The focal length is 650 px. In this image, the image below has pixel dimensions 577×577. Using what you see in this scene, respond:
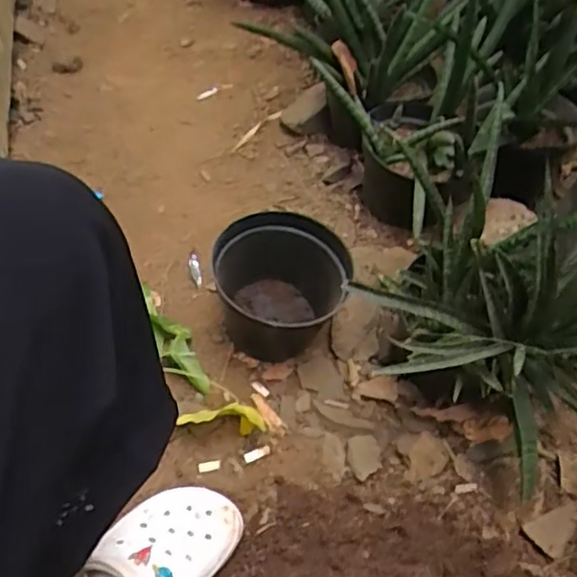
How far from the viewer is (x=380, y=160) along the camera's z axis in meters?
0.988

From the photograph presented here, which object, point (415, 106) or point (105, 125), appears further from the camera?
point (105, 125)

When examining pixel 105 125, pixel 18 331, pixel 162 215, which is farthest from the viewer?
pixel 105 125

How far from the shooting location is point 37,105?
45.82 inches

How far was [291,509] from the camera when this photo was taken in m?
0.734

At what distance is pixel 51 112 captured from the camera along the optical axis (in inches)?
46.09

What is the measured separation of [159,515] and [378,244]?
50.9cm

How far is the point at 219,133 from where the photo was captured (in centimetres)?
117.0

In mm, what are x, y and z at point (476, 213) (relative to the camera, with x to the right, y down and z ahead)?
(200, -80, 693)

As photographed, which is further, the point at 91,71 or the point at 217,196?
the point at 91,71

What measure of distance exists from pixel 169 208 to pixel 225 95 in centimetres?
29.2

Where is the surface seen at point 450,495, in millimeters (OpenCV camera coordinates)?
(188, 239, 753)

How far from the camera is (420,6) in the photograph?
97.3 cm

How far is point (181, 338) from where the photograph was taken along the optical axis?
0.836 meters

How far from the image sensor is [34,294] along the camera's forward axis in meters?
0.352

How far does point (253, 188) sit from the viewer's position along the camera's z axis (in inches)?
42.44

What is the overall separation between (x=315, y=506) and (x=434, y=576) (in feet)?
0.469

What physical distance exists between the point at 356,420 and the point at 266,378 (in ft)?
0.423

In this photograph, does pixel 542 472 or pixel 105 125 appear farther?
pixel 105 125

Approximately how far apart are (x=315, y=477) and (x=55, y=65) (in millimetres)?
946

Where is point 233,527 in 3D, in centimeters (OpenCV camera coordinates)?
(-5.8, 25.1, 68.2)

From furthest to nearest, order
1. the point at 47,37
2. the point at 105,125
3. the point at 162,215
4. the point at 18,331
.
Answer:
the point at 47,37, the point at 105,125, the point at 162,215, the point at 18,331

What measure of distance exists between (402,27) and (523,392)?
1.996 feet
